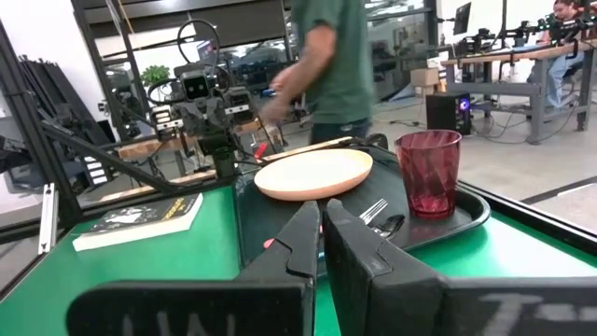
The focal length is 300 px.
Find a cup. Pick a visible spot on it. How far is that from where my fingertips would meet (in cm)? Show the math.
Where the fingertips would meet: at (326, 218), depth ≈ 10.9 cm
Cup: at (428, 173), depth ≈ 41.0 cm
Forward = object depth − fingertip depth = 41.0 − 10.9 = 30.1 cm
Right of the fingertips ≈ 16.8 cm
Down from the fingertips ≈ -1.0 cm
Straight-line distance = √(forward² + right² + down²) = √(30.1² + 16.8² + (-1.0)²) = 34.5 cm
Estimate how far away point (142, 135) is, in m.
2.129
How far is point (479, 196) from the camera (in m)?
0.411
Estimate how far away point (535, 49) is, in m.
2.888
